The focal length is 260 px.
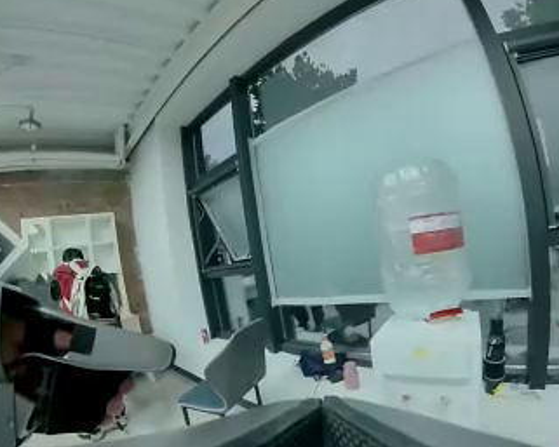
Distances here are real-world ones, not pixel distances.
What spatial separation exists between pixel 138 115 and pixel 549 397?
394.5cm

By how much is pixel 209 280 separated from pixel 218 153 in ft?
4.115

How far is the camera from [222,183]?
2.465m

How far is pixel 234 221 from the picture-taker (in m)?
2.401

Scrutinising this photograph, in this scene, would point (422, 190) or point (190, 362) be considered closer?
point (422, 190)

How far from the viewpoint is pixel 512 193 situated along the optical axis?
87.6cm

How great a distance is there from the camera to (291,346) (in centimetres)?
181.2

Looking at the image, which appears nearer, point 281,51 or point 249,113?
point 281,51

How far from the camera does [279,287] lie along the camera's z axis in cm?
192.8

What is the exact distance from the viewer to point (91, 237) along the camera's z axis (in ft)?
9.076

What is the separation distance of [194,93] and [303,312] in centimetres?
211.4

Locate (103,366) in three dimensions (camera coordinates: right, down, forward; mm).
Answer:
(-124, 91, 150)

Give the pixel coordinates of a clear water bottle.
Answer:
[425,239]

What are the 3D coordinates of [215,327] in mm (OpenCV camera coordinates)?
(-690, 1057, 2578)

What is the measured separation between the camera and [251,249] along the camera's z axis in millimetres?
1966

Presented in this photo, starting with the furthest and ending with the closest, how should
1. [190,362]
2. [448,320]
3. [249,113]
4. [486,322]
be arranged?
[190,362]
[249,113]
[486,322]
[448,320]

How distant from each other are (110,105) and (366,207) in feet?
9.024

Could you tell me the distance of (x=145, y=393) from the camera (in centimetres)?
219.7
